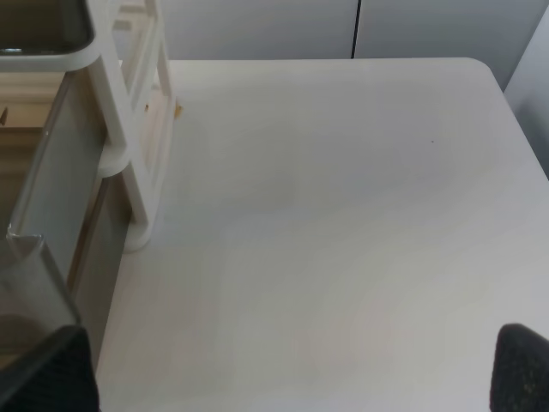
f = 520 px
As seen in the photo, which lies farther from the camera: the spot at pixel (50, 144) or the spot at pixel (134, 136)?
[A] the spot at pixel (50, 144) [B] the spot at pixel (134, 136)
[B] the spot at pixel (134, 136)
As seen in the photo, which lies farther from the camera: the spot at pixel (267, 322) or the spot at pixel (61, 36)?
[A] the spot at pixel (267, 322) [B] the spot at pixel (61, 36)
[A] the spot at pixel (267, 322)
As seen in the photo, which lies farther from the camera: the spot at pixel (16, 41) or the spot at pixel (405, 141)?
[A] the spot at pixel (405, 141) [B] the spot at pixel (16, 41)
[A] the spot at pixel (405, 141)
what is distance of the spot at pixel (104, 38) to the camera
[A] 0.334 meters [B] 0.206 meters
[A] 0.334 meters
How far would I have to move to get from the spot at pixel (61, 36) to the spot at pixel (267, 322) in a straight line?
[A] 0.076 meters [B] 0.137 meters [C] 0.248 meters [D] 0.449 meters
[C] 0.248 meters
